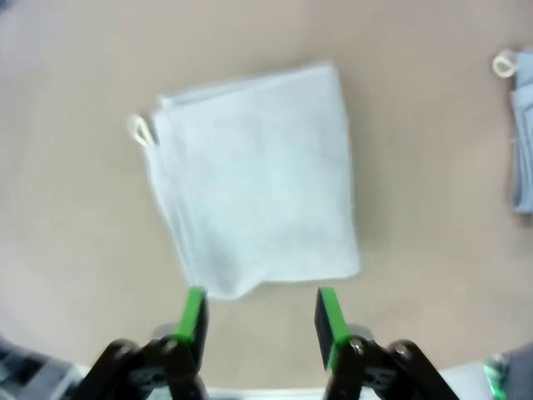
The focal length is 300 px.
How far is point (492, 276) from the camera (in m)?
0.280
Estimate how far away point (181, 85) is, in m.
0.256
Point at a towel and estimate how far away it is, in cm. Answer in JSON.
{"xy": [253, 177], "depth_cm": 27.7}
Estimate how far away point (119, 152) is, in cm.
28.6
